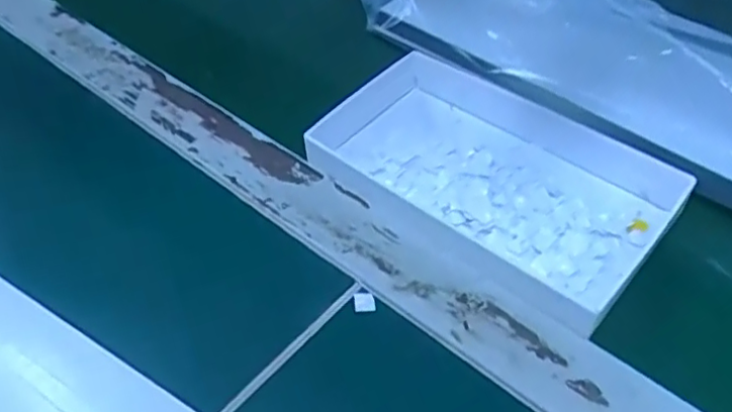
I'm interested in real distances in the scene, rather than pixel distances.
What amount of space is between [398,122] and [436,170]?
0.159ft

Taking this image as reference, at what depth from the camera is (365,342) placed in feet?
0.925

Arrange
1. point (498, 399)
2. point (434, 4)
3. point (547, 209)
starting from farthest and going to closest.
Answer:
1. point (434, 4)
2. point (547, 209)
3. point (498, 399)

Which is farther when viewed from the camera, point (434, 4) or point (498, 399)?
point (434, 4)

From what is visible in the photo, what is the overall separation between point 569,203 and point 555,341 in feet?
0.274

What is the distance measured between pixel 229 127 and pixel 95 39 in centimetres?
13.8

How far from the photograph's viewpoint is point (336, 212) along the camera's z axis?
32.7 cm

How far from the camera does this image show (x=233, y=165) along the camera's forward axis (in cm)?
35.4

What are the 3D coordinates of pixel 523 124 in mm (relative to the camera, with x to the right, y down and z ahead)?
(91, -47, 368)

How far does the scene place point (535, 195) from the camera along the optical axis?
0.332m

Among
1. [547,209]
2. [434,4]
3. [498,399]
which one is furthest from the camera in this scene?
[434,4]

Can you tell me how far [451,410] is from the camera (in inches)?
10.16

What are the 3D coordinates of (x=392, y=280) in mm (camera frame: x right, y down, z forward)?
(13, 35, 299)

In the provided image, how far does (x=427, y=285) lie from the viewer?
29.6cm

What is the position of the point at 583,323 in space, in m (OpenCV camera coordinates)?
(0.097, 0.052, 0.285)

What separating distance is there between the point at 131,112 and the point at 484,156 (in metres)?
0.211

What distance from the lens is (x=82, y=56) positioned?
43.4 cm

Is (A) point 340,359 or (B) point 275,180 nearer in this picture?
(A) point 340,359

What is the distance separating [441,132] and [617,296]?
13.2 cm

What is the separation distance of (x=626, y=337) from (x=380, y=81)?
0.625 ft

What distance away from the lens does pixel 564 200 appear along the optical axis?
331 mm

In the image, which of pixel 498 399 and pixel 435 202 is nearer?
pixel 498 399

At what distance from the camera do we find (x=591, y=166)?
347 mm
